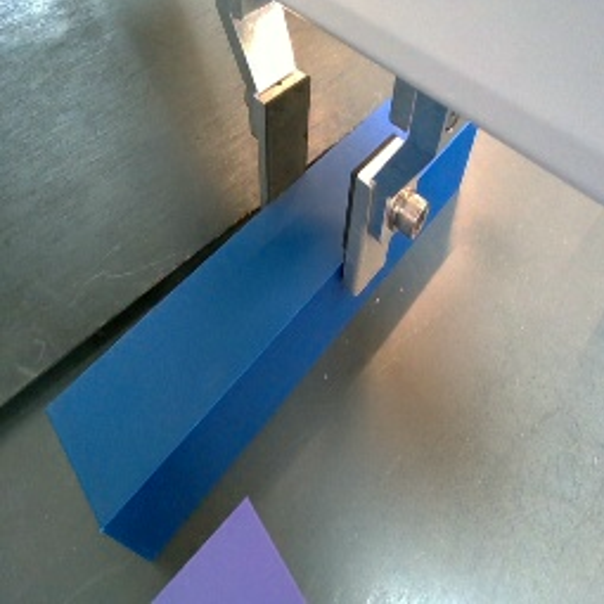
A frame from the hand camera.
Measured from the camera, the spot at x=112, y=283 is 16 cm away.
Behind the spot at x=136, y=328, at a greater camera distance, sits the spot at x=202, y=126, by 4 cm.
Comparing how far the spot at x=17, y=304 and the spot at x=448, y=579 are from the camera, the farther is the spot at x=17, y=304.
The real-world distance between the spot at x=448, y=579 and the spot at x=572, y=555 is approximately 4 cm.
